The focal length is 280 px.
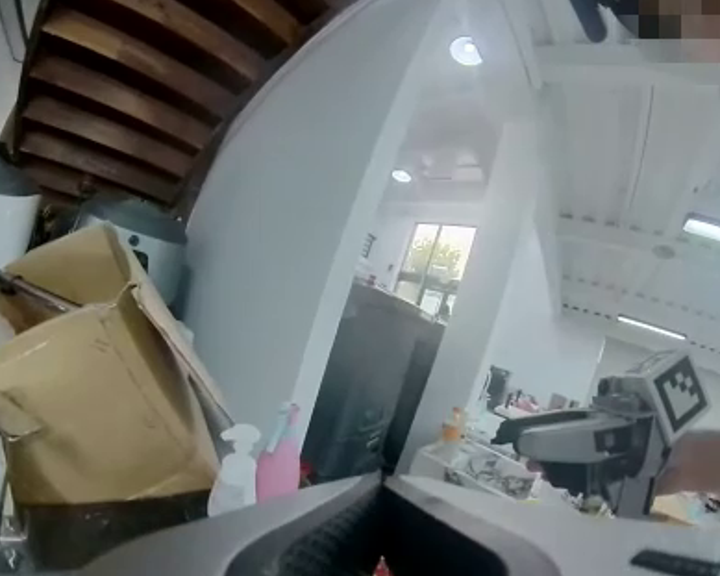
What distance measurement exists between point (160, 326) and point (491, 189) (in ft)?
5.499

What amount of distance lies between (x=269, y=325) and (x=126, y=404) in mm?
643

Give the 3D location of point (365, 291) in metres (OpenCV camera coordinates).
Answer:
(0.020, 0.013, 1.028)

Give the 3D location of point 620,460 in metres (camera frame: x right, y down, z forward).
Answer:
(0.224, 0.137, 0.149)

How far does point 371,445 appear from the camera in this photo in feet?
3.680

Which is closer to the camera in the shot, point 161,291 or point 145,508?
point 145,508

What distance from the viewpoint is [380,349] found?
3.697 feet

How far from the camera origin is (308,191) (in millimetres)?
979

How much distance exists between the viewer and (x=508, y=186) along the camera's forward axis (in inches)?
56.89

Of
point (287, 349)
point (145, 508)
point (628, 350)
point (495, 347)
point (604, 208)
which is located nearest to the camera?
point (145, 508)

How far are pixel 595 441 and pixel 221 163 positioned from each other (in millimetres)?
2374

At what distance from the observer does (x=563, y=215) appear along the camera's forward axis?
268.3 cm

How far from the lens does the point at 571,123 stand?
62.98 inches

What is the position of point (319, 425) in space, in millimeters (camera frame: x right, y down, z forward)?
(-167, 527, 992)

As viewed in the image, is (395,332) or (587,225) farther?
(587,225)

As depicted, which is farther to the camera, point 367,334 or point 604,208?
point 604,208

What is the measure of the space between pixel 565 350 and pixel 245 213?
539.1 centimetres

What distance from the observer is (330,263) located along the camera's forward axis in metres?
0.789

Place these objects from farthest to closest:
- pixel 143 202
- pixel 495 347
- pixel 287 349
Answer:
pixel 495 347 → pixel 143 202 → pixel 287 349

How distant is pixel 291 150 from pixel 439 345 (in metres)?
1.233

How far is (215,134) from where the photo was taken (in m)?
1.587

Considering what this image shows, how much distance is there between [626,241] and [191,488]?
364.1 cm

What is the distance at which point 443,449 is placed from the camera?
2.984 feet
